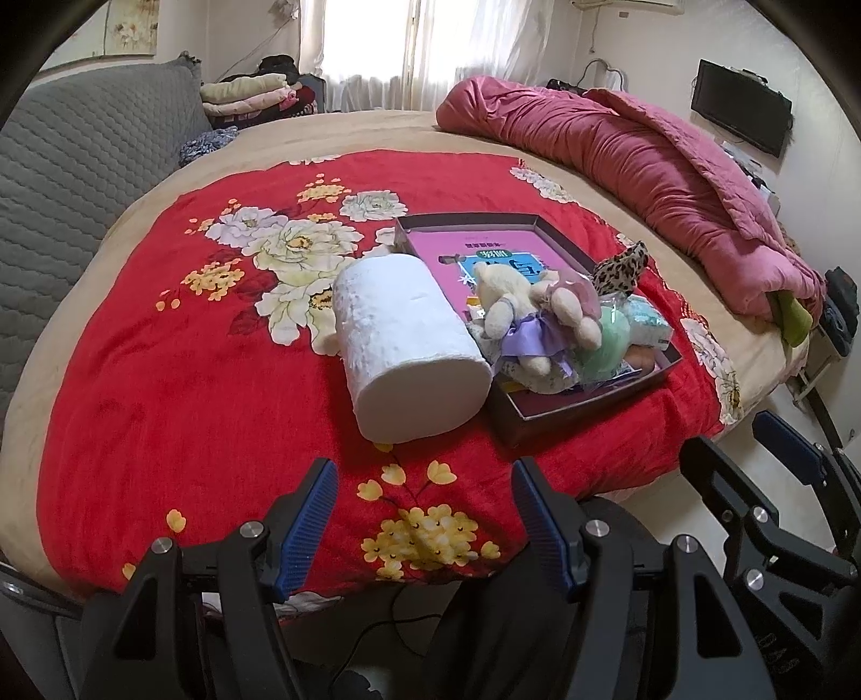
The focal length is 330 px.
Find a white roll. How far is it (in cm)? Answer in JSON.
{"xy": [420, 377], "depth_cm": 18.6}
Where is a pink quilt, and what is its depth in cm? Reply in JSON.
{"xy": [635, 149], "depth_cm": 55.9}
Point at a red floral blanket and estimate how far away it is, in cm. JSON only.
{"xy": [204, 390], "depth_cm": 24.0}
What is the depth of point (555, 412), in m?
0.215
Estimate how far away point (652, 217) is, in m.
0.586
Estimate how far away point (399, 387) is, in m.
0.187
